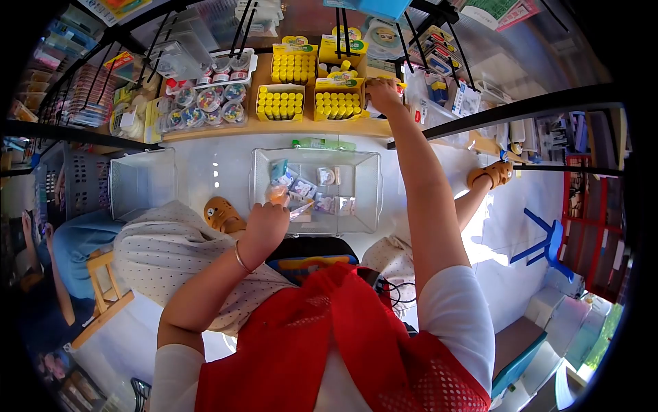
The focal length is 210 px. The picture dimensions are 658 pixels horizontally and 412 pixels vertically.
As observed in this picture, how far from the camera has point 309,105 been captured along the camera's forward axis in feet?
1.88

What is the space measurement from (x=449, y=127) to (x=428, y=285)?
367 millimetres

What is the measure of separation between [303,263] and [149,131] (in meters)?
0.67

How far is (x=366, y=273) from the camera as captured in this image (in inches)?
17.24

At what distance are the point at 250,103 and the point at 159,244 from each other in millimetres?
472

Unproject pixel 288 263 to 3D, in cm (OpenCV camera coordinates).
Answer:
(-6.9, 14.2, 50.3)

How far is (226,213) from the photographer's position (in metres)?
0.64

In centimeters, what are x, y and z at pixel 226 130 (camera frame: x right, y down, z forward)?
(-27.5, -23.0, 57.5)

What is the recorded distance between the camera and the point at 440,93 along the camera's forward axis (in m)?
0.60

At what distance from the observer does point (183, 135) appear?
21.66 inches

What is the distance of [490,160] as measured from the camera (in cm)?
78.0

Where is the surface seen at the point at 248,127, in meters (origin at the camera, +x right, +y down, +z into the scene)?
(-0.212, -0.240, 0.596)

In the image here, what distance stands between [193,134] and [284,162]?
12.40 inches

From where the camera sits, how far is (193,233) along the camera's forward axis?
0.40 m

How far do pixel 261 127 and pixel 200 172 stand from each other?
0.882ft

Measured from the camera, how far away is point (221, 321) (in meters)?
0.34

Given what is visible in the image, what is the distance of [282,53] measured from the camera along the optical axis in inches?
18.43
